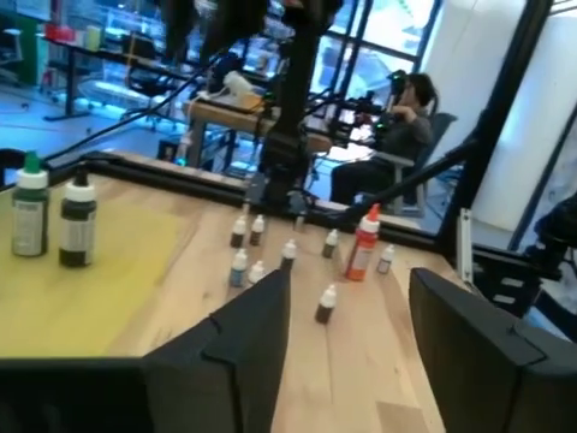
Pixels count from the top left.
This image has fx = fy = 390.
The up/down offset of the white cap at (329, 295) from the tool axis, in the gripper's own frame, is 19cm down.
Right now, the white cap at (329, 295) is 36cm from the gripper tips.
